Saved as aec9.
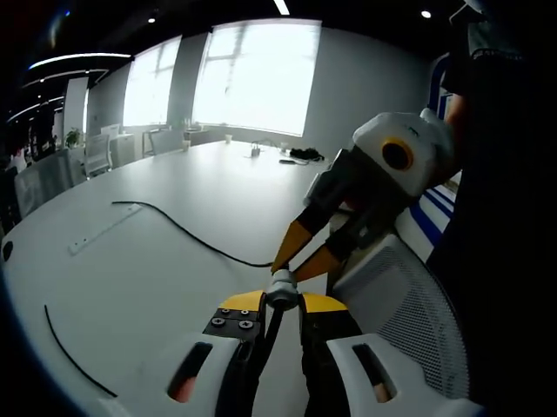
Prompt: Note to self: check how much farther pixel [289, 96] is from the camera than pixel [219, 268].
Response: about 1810 millimetres

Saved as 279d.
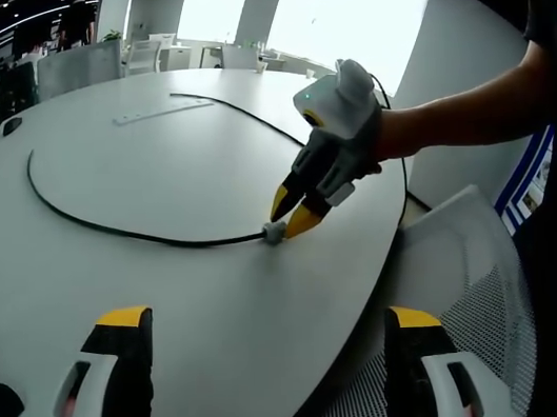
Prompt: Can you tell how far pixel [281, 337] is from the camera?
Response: about 184 millimetres

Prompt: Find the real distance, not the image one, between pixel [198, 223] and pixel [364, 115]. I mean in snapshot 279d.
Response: about 221 millimetres

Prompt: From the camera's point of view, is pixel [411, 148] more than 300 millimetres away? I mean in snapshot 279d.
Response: no

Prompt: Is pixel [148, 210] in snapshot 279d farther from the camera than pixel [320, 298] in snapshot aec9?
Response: yes

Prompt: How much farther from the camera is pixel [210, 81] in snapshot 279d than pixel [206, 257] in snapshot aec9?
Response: 464 millimetres

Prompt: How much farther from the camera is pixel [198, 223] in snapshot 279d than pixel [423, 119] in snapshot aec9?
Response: 153 millimetres

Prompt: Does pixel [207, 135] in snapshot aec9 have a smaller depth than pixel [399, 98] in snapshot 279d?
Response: no

